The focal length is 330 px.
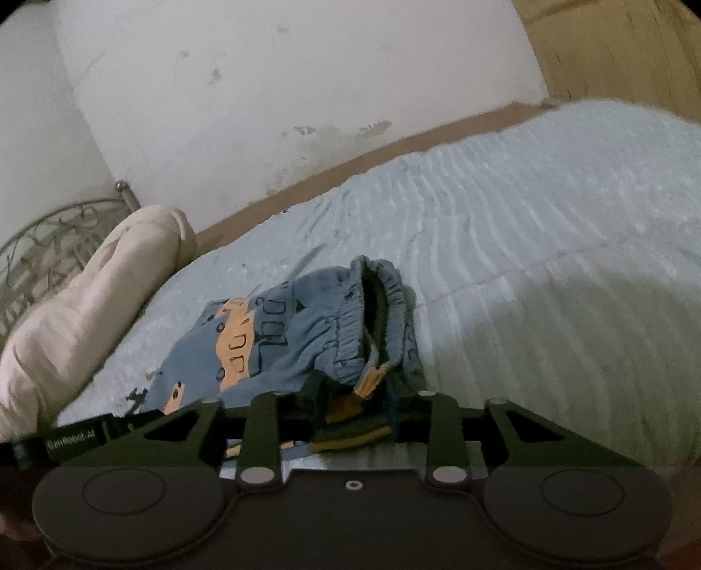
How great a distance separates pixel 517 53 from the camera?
95.7cm

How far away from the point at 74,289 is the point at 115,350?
2.232ft

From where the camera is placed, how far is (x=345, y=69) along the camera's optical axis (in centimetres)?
114.1

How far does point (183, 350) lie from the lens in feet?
0.779

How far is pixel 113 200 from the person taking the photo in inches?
59.51

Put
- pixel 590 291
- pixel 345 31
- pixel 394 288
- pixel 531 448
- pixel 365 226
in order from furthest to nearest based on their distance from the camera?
pixel 345 31, pixel 365 226, pixel 394 288, pixel 590 291, pixel 531 448

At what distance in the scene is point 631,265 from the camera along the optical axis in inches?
5.67

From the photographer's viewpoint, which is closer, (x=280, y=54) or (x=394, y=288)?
(x=394, y=288)

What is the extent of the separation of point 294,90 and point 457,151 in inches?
43.25

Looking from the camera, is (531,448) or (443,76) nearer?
(531,448)

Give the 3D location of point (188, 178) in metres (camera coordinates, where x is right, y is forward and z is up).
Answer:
(-0.912, 1.536, 0.677)

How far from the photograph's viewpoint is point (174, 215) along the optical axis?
0.965m

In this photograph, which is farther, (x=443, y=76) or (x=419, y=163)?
(x=443, y=76)

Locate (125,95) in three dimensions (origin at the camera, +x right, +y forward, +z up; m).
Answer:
(-1.306, 1.230, 1.176)

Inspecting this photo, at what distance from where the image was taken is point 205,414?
8.0cm

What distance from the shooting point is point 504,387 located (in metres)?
0.136

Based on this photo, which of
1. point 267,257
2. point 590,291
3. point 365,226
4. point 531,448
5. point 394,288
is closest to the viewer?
point 531,448

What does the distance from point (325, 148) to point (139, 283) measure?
1.022 metres

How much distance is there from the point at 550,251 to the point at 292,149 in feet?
4.744

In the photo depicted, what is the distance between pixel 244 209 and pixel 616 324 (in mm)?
1676

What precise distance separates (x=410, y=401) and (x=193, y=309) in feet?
1.521

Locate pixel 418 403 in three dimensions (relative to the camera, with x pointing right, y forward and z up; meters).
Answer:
(0.019, 0.095, -0.030)

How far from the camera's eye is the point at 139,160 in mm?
1483
